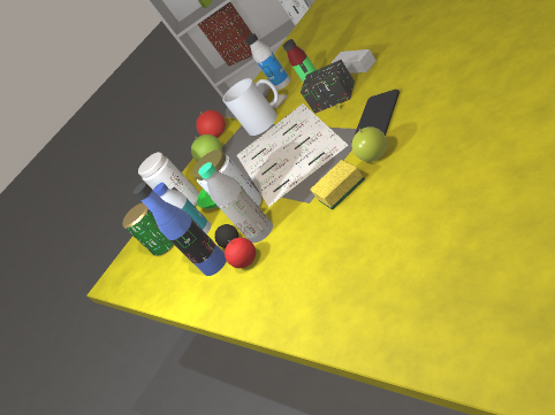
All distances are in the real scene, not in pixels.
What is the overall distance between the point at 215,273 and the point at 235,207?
0.15 metres

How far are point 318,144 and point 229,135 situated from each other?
0.38 meters

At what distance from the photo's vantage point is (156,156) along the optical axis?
139.9cm

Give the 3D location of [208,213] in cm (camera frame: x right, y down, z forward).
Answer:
(-15.9, 1.4, 138.7)

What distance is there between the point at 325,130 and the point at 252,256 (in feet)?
1.23

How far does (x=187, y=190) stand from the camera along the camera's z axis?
142.3 centimetres

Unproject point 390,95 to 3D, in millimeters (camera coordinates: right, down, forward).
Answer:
(239, -236, 1270)

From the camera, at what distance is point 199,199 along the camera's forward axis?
1.41 meters

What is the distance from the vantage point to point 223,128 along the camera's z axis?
163.1 cm

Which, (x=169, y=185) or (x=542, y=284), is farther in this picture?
(x=169, y=185)

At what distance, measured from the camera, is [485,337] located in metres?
0.75

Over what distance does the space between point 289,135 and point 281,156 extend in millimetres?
78

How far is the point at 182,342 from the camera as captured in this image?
2.34m

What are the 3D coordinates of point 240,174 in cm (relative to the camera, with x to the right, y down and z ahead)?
(-7.8, -6.9, 124.2)

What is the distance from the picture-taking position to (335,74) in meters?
1.35

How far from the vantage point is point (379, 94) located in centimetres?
130.1

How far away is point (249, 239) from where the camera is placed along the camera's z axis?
1.20 metres

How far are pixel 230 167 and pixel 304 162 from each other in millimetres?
173

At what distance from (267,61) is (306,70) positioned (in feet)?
0.48
